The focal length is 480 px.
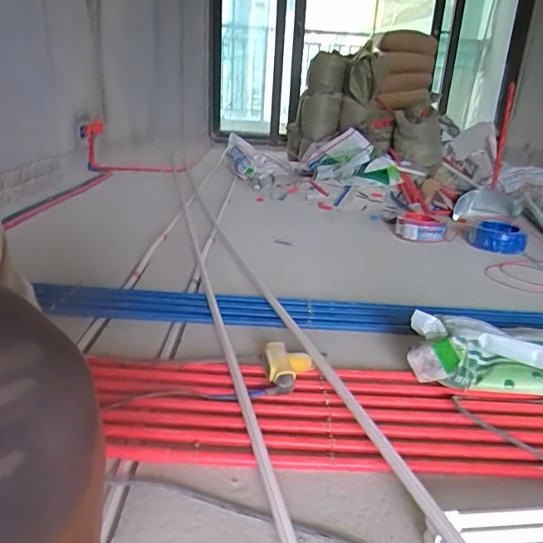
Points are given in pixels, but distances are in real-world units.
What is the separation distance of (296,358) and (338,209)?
61.82 inches

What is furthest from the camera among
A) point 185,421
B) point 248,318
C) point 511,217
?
point 511,217

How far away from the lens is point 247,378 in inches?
37.22

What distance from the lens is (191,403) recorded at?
86.1 cm

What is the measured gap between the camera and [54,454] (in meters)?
0.19

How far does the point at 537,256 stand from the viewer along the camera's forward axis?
70.69 inches

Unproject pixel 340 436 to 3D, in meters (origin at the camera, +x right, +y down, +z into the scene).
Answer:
(0.117, 0.277, 0.807)

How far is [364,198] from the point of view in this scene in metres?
2.61

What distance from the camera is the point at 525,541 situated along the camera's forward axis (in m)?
0.64

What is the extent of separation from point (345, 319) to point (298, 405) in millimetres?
404

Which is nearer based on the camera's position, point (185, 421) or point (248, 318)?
point (185, 421)

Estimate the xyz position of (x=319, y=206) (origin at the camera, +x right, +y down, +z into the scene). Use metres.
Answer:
(0.250, -0.341, 2.512)

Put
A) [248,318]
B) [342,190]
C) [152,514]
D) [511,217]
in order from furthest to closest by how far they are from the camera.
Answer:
[342,190] > [511,217] > [248,318] > [152,514]

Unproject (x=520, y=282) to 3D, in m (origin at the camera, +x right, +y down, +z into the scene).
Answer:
(0.871, 0.039, 1.675)

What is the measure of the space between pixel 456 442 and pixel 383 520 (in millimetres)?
216

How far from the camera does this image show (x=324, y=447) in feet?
2.56

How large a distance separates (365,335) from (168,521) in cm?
65.2

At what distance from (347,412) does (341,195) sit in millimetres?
1745

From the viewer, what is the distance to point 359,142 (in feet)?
8.95

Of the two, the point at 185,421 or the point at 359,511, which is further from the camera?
the point at 185,421

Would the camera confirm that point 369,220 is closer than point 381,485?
No

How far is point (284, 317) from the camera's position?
1.17 meters

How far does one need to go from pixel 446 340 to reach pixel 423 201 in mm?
1645
